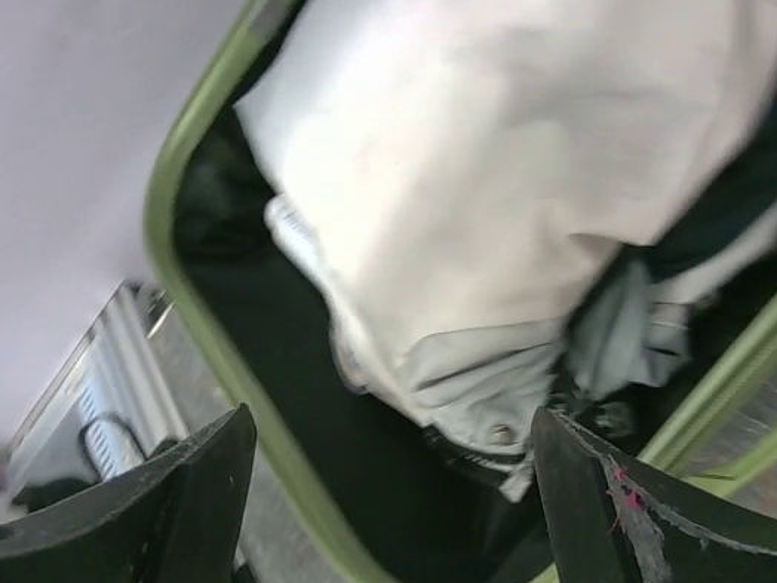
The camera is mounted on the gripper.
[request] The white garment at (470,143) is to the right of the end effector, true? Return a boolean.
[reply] True
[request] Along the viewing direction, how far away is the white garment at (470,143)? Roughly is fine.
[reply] 240 millimetres
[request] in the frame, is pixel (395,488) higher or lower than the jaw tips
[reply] Lower
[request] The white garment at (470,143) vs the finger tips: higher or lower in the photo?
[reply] Higher
